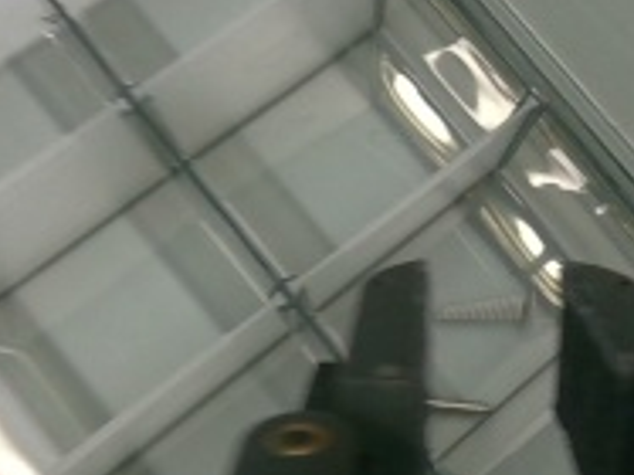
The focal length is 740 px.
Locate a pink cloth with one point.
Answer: pink cloth not found
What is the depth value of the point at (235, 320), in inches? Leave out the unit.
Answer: 7.0
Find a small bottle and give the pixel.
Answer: not in frame
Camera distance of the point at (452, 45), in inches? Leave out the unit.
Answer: 7.5
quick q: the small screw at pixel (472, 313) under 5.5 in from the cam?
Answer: no
